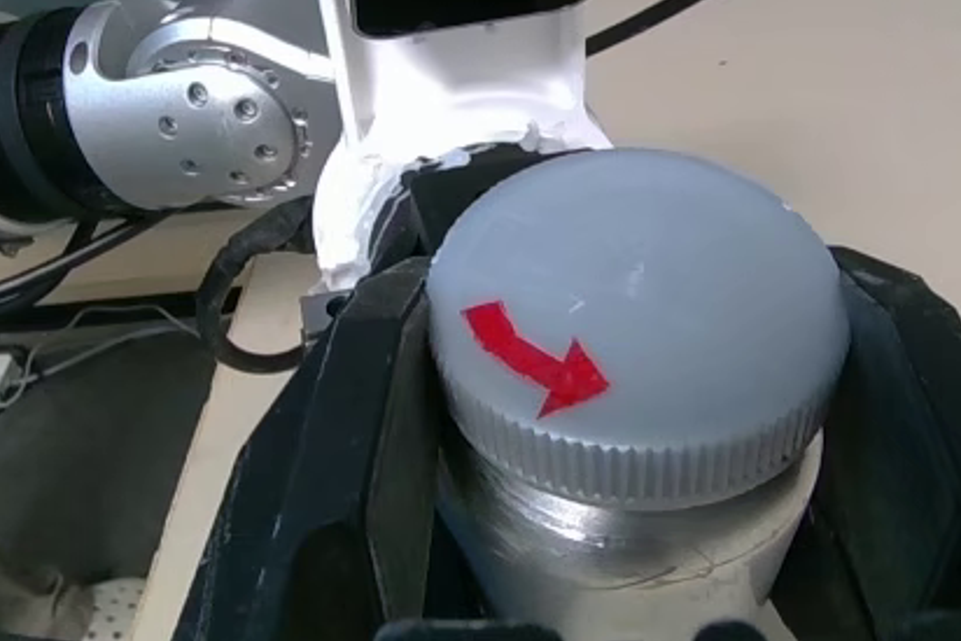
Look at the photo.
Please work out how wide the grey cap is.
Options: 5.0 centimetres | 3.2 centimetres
5.0 centimetres
